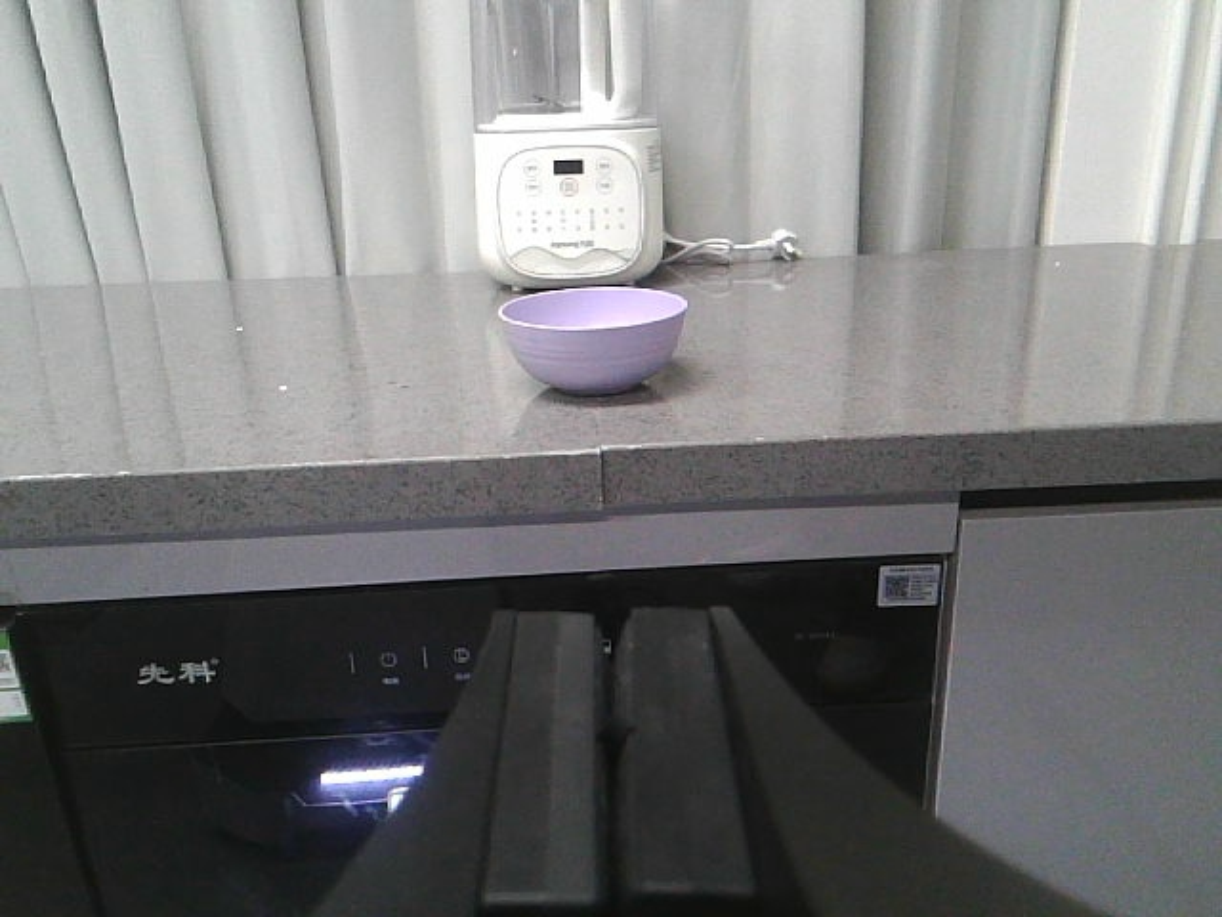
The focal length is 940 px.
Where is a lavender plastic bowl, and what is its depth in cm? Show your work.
Pixel: (587, 339)
Endpoints: (508, 341), (676, 341)
Apparent span = 676 - 508 = 168 px
Real span ≈ 11.4 cm
Distance from the camera = focal length · real span / apparent span = 940 · 11.4 / 168 = 63.8 cm
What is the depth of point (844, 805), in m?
0.08
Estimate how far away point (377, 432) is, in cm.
60.6
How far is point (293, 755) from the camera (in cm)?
64.1
